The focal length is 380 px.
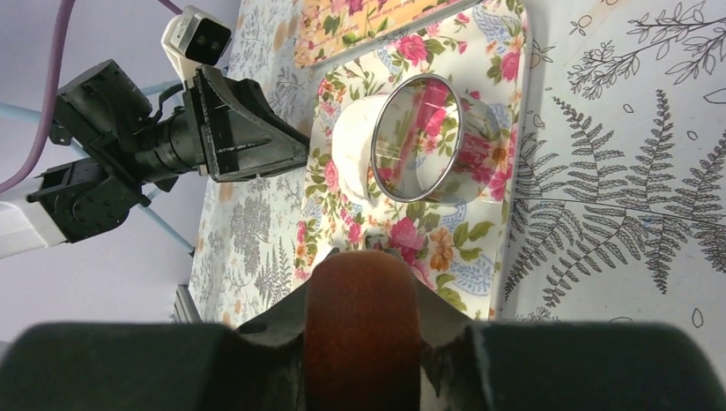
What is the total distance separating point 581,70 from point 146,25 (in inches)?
30.35

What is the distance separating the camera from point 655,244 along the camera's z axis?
0.143m

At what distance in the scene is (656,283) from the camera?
0.464 feet

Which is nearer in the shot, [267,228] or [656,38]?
[656,38]

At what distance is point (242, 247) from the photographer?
52.1cm

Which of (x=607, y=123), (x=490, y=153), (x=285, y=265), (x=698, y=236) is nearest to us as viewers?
(x=698, y=236)

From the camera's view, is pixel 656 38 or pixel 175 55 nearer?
pixel 656 38

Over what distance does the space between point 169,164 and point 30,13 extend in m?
0.506

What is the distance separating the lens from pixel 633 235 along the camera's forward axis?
0.150m

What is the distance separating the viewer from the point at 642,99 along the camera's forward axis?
0.502 ft

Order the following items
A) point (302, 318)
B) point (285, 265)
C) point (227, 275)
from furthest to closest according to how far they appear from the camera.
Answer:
point (227, 275) > point (285, 265) > point (302, 318)

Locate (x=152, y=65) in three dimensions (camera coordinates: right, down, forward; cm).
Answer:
(-39.5, -26.2, 71.7)

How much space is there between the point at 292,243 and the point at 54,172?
9.69 inches

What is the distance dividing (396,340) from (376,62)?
0.273 metres

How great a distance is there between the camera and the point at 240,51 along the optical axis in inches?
25.45

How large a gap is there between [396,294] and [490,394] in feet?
0.141

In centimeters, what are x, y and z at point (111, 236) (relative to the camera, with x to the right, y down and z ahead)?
(-49.5, 6.2, 74.7)

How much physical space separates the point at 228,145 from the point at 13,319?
681 mm

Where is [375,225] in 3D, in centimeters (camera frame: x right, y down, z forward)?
(0.9, 1.5, 27.9)

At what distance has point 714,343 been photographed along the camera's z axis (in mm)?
126

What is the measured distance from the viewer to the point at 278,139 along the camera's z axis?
0.335 metres

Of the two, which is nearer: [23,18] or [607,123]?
[607,123]

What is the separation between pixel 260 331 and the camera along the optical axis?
73mm
